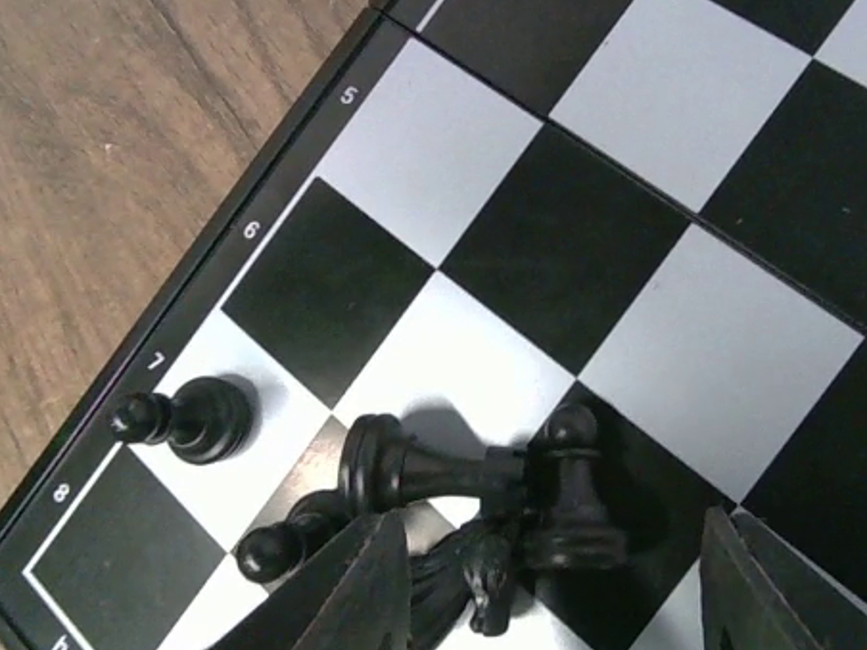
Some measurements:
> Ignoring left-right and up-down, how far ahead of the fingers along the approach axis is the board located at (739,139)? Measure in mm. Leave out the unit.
49
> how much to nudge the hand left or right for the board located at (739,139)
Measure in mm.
right 30
